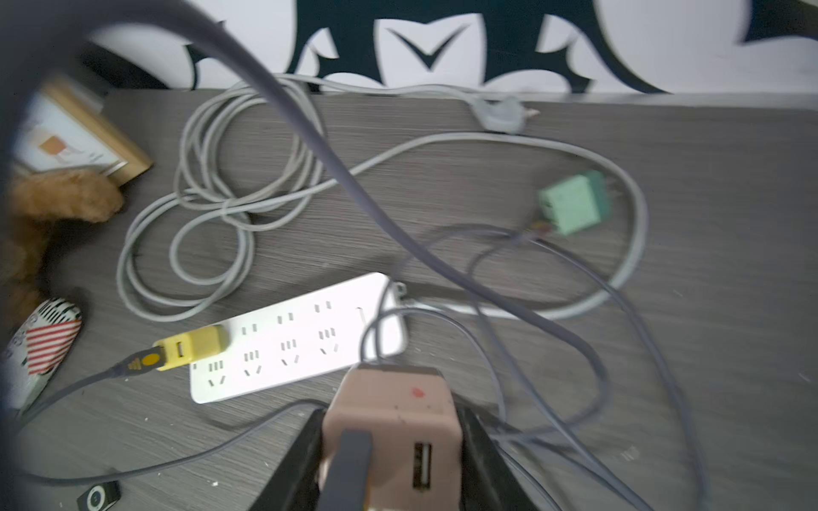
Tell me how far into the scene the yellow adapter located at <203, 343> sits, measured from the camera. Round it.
10 inches
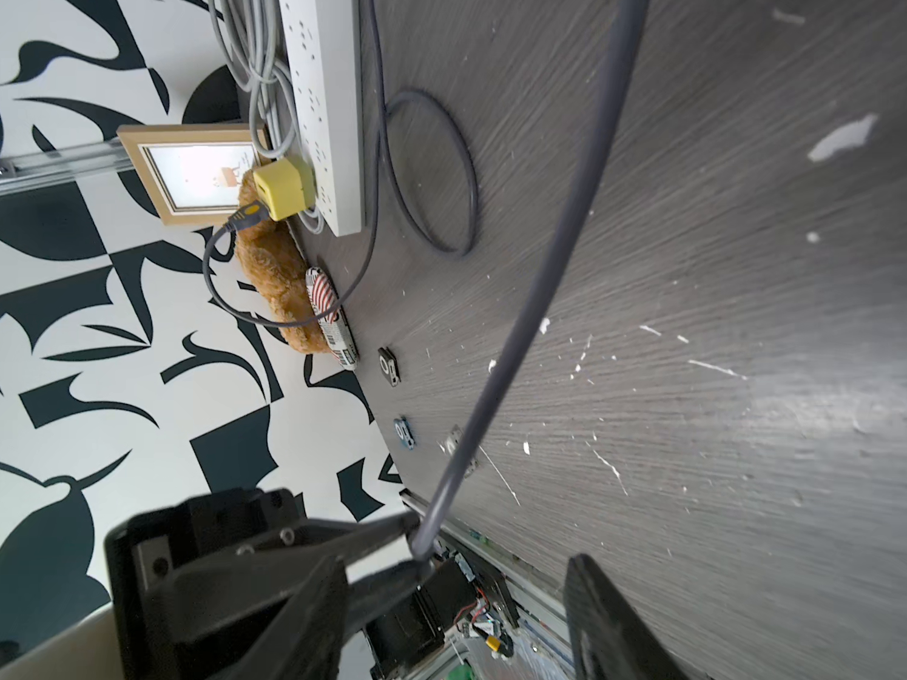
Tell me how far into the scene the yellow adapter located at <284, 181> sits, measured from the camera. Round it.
14 inches
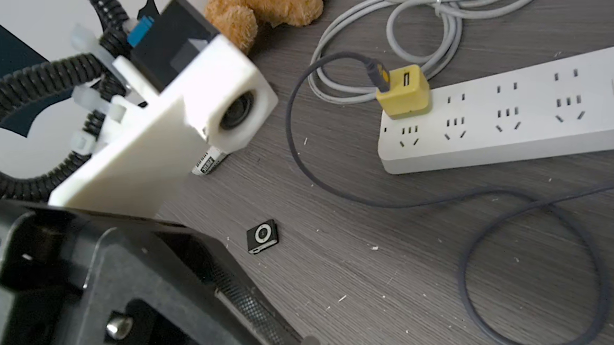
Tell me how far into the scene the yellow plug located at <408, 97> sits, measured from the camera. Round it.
12 inches
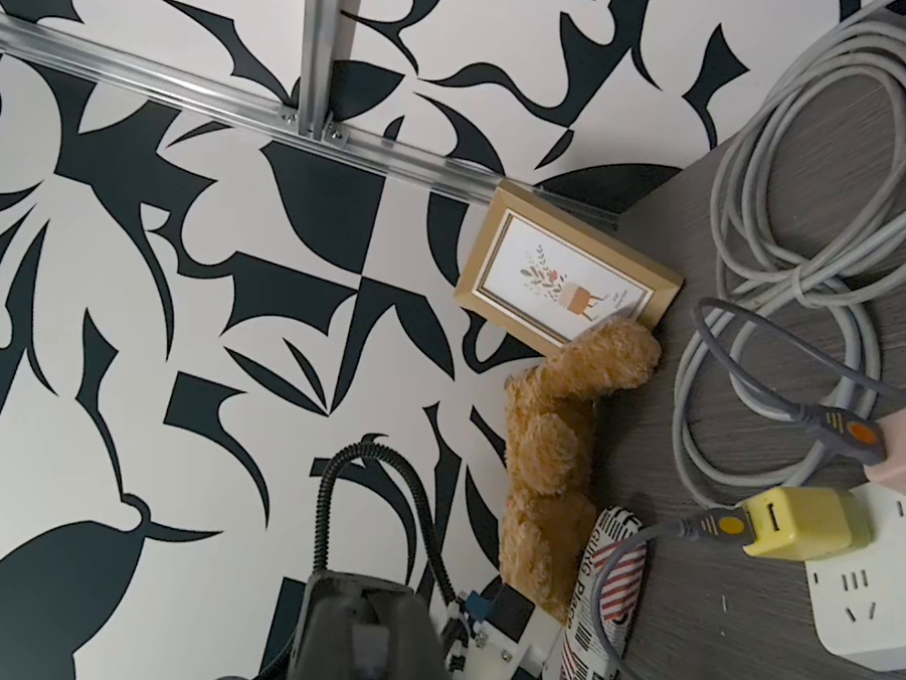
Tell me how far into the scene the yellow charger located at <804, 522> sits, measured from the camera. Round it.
13 inches
